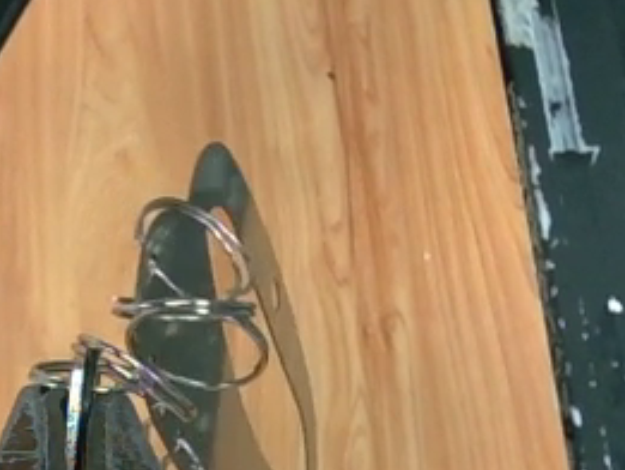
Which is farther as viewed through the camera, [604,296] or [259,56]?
[259,56]

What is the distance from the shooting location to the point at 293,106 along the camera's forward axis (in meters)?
0.476

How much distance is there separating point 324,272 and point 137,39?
0.513 feet

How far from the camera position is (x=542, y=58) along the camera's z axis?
1.493ft

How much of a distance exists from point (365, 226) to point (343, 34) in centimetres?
9.3

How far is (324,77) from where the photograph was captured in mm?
477

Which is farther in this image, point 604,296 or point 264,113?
point 264,113

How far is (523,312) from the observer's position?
16.63 inches

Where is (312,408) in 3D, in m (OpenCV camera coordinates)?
(-0.002, 0.070, 0.425)

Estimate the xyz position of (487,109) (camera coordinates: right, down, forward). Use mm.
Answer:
(68, -51, 455)

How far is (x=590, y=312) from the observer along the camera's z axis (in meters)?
0.415

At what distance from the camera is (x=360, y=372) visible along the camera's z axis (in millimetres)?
428

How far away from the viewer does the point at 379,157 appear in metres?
0.458

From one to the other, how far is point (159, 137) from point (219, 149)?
3.2 cm

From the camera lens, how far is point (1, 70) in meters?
0.523

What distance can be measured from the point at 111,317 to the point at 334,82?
14.4 cm

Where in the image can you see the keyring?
[190, 336]
